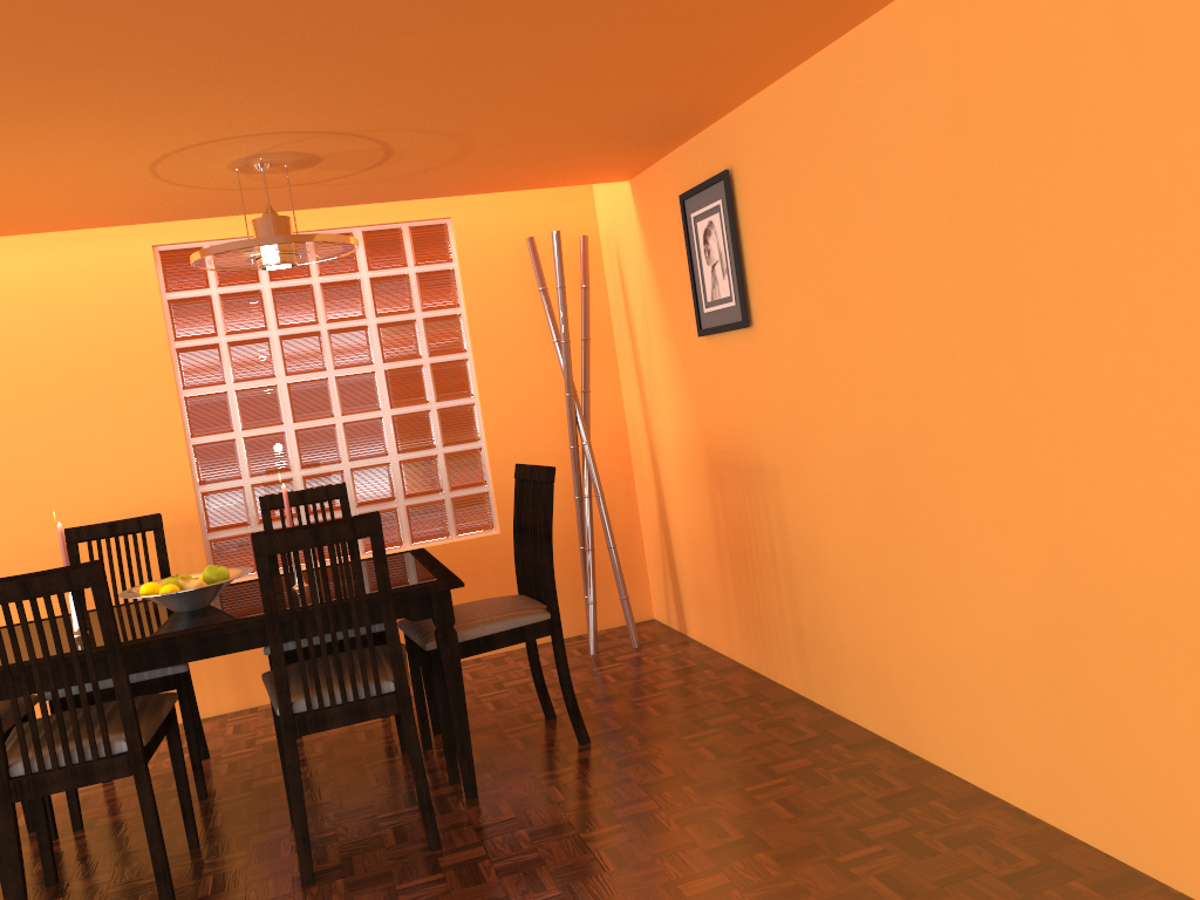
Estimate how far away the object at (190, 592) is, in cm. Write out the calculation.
Edges: (126, 600), (255, 572)
Actual span ≈ 35.1 cm
Span in the image = sqrt((255 - 126)^2 + (600 - 572)^2) = 132 px
Focal length ≈ 1040 px
Distance from the camera = focal length * actual span / span in the image = 1040 * 35.1 / 132 = 276.5 cm
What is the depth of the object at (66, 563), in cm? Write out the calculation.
Edges: (55, 512), (78, 645)
Actual span ≈ 33.8 cm
Span in the image = sqrt((78 - 55)^2 + (645 - 512)^2) = 135 px
Distance from the camera = focal length * actual span / span in the image = 1040 * 33.8 / 135 = 260.4 cm
